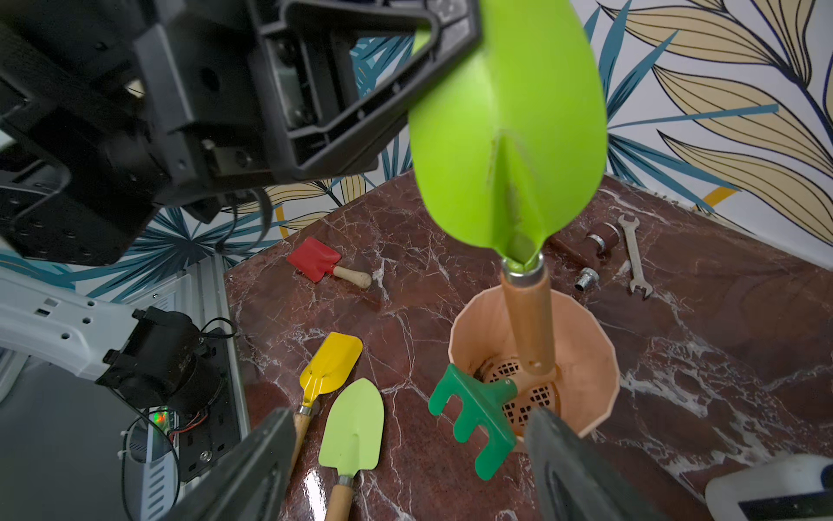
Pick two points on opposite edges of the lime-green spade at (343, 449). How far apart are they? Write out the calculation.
Physical size ≈ 7.2 cm
Edge pixels: (321, 444), (379, 457)
Size in pixels = √((379 − 321)² + (457 − 444)²) = 59 px
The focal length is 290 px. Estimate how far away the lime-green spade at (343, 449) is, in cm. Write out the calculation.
Depth = focal length × physical size / size in pixels = 290 × 7.2 / 59 = 35.4 cm
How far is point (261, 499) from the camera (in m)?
0.08
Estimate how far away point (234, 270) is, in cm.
59.7
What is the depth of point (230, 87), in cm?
10.4
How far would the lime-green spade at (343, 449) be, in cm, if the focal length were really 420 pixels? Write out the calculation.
Depth = focal length × physical size / size in pixels = 420 × 7.2 / 59 = 51.3 cm
